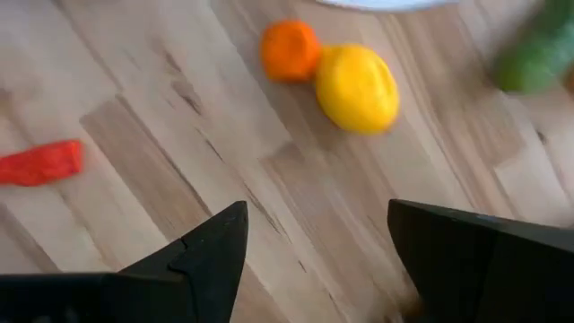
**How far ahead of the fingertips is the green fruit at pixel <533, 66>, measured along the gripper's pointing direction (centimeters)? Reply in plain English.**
Ignoring sideways offset, the green fruit at pixel <533, 66> is ahead of the fingertips along the gripper's pointing direction by 11.6 cm.

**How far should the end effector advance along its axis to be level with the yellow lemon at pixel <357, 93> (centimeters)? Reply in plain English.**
Projected onto the approach axis, the distance from the fingertips to the yellow lemon at pixel <357, 93> comes to 9.6 cm.

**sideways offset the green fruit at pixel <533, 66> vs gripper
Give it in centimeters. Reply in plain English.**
Relative to the jaws, the side-to-side position of the green fruit at pixel <533, 66> is 15.7 cm to the right.

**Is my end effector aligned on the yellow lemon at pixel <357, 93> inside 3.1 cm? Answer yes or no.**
no

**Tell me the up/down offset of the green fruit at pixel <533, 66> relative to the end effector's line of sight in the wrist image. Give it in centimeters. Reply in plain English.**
To bring the jaws onto the green fruit at pixel <533, 66> vertically in the wrist view, the gripper should travel 4.7 cm up.

